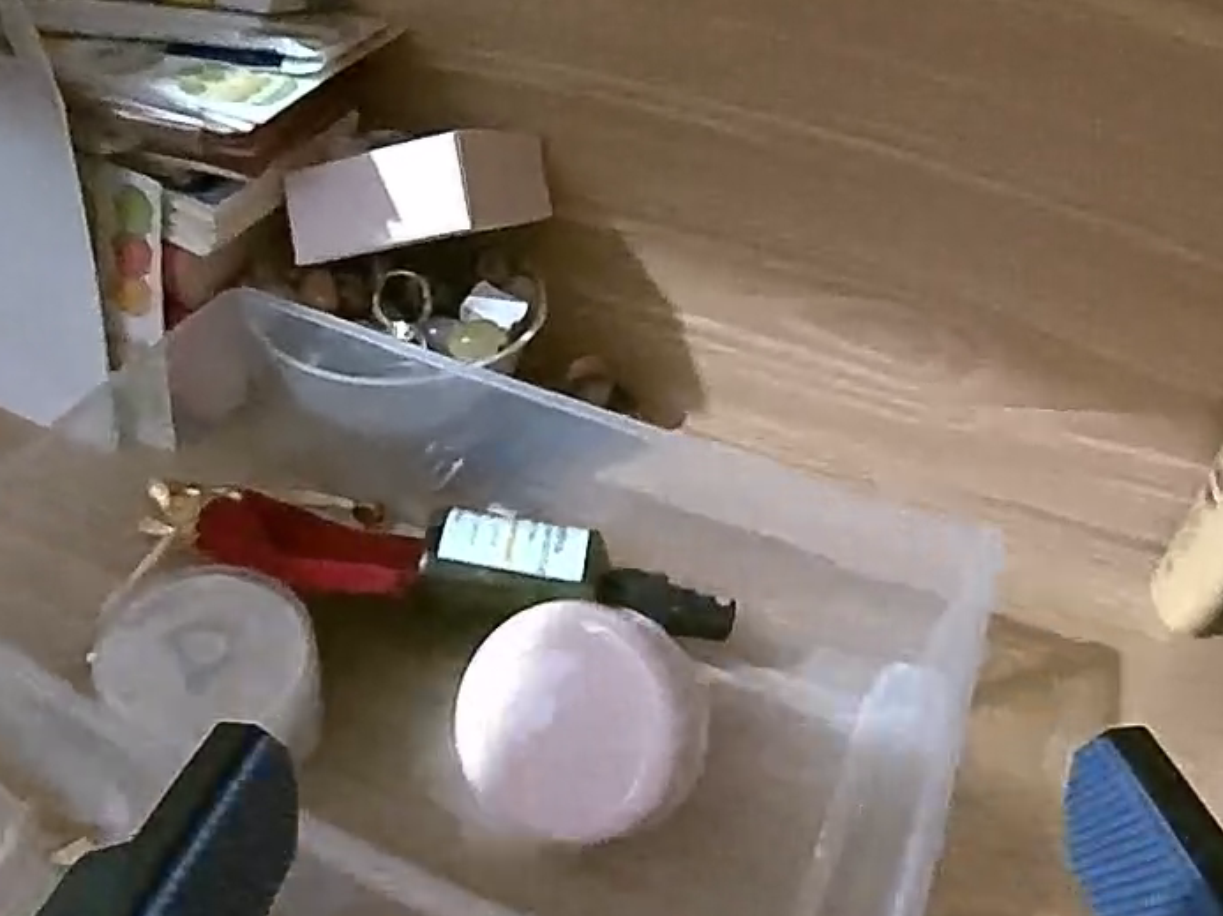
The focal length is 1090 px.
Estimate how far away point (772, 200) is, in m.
0.391
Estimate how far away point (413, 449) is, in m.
0.356
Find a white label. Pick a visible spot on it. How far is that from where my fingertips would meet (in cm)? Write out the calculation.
Where the fingertips would meet: pixel (685, 757), depth ~ 12.9 cm
White label: pixel (473, 537), depth ~ 31.3 cm
Ahead = object depth - fingertip depth = 31.3 - 12.9 = 18.4 cm
Right of the fingertips ~ -6.0 cm
Down from the fingertips ~ -1.3 cm
Straight-line distance = sqrt(ahead**2 + right**2 + down**2) = sqrt(18.4**2 + (-6.0)**2 + (-1.3)**2) = 19.4 cm
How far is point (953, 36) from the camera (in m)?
0.339
